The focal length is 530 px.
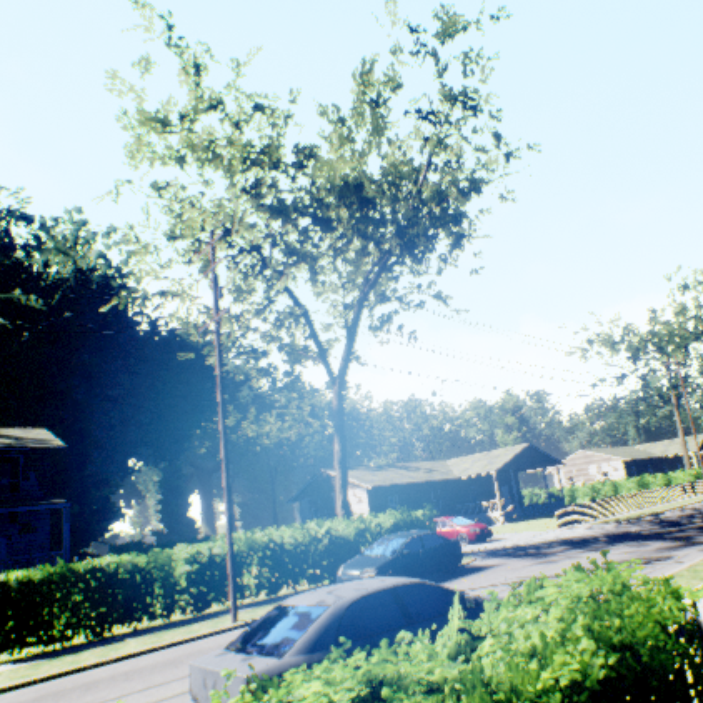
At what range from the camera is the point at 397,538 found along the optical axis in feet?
58.1

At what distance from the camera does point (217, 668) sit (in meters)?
5.69

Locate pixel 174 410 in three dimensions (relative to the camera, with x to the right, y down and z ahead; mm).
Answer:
(-19206, 6831, 61763)

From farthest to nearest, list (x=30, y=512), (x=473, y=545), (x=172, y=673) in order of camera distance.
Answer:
(x=30, y=512), (x=473, y=545), (x=172, y=673)

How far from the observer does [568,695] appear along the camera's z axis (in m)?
2.40

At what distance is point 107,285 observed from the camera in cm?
5724

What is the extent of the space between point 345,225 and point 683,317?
3777 cm

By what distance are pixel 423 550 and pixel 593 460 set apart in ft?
184

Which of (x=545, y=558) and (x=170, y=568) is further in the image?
(x=545, y=558)

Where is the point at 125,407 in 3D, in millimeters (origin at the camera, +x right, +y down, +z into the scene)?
(-23231, 6147, 59210)

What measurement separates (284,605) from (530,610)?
14.8 feet

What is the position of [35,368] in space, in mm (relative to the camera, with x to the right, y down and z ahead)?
(-26692, 1783, 49740)

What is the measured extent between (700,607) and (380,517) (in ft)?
60.6

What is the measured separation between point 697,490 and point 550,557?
34.7 metres

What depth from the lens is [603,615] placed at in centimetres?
293

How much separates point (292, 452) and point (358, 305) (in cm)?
4738

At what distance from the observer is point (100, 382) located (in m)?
58.8

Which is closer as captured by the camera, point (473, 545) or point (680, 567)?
point (680, 567)

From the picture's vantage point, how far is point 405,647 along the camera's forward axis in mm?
2650

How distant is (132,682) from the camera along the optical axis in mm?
10420

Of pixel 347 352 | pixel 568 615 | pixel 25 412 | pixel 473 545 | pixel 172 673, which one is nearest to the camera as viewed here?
pixel 568 615

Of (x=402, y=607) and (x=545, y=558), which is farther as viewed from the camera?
(x=545, y=558)

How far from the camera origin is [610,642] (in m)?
2.95
